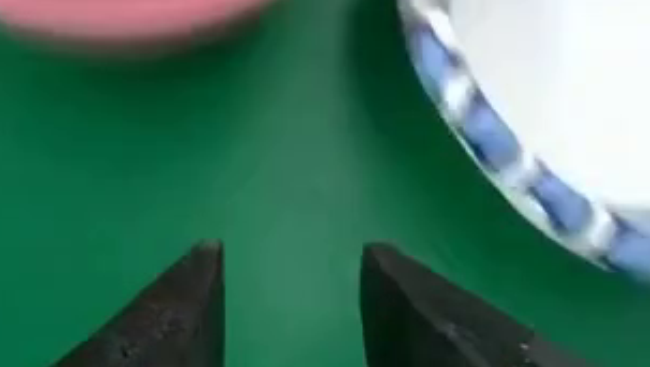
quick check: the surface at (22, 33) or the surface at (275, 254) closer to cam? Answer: surface at (22, 33)
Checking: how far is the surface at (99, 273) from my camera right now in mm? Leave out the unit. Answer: 218
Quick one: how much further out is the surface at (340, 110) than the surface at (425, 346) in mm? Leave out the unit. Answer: 166
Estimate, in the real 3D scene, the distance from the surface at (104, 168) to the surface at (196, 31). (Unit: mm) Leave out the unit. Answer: 74
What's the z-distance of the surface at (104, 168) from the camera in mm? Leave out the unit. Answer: 224
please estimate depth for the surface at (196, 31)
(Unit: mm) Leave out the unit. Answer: 172
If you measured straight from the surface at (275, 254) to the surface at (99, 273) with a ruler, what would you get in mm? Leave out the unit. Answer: 58
